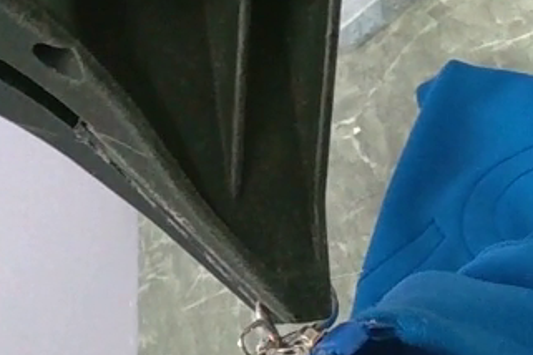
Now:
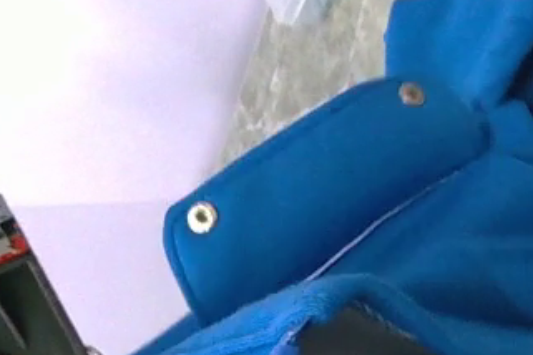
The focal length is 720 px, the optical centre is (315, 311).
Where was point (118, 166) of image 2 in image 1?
hidden
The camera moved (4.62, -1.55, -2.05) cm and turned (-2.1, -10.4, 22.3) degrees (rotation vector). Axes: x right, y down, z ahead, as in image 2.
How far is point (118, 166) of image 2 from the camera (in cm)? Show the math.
In image 1: hidden, so can't triangulate
Depth ~ 94.1 cm
